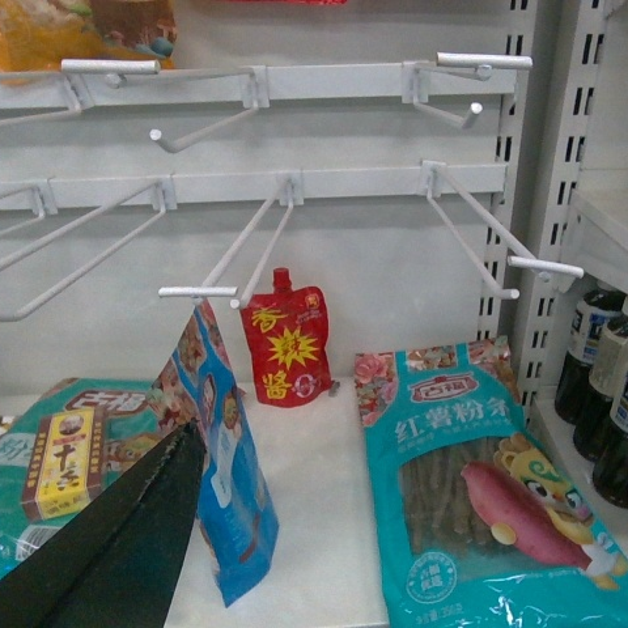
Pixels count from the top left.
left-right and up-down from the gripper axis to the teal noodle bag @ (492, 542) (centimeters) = right 9.3, down 29.3
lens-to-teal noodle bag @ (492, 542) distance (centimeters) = 42.1
